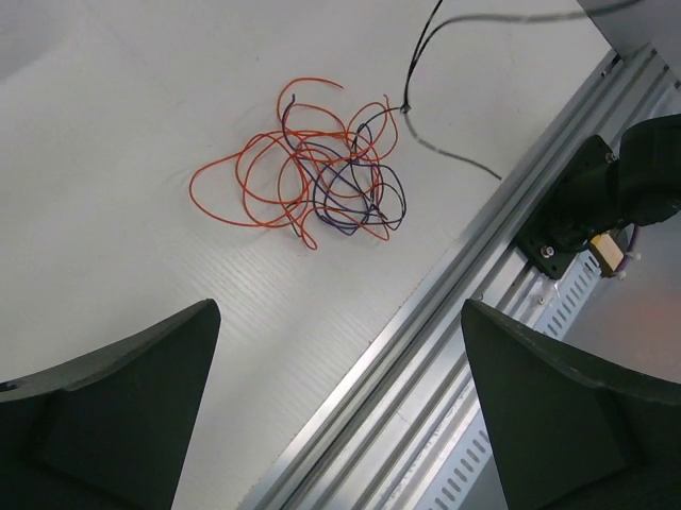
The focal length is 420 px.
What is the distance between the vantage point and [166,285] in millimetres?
336

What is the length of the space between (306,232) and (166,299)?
0.13 m

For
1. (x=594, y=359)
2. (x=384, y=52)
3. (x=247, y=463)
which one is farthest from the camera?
(x=384, y=52)

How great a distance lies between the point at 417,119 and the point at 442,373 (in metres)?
0.26

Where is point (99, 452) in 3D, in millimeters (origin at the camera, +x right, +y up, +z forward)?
(-44, -36, 80)

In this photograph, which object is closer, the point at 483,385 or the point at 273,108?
the point at 483,385

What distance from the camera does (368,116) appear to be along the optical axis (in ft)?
1.34

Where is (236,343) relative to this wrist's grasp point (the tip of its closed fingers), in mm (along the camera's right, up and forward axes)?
(-76, -49, 198)

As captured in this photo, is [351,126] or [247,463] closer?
[247,463]

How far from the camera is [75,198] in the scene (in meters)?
0.33

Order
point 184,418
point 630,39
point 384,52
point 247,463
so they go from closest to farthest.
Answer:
1. point 184,418
2. point 247,463
3. point 384,52
4. point 630,39

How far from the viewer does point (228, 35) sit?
1.256ft

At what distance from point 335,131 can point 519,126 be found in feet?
0.76

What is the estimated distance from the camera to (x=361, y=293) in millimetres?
386

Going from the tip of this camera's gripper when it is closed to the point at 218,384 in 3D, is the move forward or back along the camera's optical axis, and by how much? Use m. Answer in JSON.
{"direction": "forward", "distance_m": 0.190}

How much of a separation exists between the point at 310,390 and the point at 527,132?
38.1 cm

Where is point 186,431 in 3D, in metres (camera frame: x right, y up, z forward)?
(-0.042, -0.049, 0.123)

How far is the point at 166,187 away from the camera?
0.35 m

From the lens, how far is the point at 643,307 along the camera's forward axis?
509 mm

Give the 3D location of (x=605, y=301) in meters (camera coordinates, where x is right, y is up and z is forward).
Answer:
(0.333, -0.045, 0.493)

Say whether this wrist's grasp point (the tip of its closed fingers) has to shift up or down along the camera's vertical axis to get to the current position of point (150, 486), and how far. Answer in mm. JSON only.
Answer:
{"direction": "down", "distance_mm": 36}

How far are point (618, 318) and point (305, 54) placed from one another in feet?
1.54

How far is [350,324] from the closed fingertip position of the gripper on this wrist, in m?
0.23

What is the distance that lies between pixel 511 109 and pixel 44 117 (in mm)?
461

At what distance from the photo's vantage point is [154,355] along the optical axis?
10.2 centimetres

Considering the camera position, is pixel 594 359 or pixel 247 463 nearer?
pixel 594 359

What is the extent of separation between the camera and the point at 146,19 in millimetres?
362
